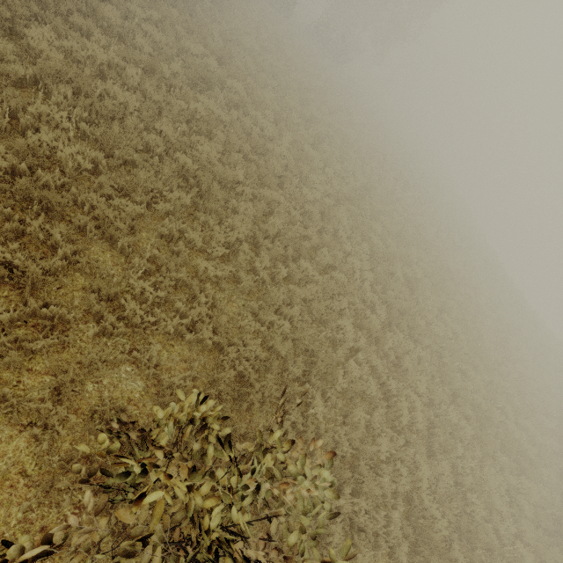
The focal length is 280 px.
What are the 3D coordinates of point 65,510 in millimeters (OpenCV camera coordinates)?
(-2469, 2620, 3219)

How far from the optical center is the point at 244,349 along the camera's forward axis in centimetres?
548

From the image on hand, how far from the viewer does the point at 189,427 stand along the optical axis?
105 inches

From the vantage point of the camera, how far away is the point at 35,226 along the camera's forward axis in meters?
4.26

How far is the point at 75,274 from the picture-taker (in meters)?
4.57

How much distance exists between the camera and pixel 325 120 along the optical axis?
58.5 feet

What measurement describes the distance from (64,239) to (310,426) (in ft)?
17.8

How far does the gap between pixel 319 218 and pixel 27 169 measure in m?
8.62

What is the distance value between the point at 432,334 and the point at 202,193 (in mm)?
9350

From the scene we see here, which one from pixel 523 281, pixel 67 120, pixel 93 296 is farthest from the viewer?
pixel 523 281

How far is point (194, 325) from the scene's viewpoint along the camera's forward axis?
534 centimetres

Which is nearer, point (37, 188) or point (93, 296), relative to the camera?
point (93, 296)

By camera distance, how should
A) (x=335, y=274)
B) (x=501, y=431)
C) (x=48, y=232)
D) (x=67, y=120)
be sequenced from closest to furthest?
(x=48, y=232), (x=67, y=120), (x=335, y=274), (x=501, y=431)

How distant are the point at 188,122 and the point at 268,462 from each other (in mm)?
9525

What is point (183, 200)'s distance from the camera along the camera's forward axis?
6242mm

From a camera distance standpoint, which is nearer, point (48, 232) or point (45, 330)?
point (45, 330)

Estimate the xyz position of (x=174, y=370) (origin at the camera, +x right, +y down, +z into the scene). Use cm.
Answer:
(-180, 151, 475)

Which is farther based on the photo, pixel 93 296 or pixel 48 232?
pixel 48 232

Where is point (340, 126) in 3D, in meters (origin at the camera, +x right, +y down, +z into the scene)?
(3.92, -10.26, 18.59)

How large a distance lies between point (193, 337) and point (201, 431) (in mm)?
2518

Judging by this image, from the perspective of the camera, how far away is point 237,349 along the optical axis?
210 inches

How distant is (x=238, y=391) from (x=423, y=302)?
33.1 feet

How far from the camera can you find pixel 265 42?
61.9 feet
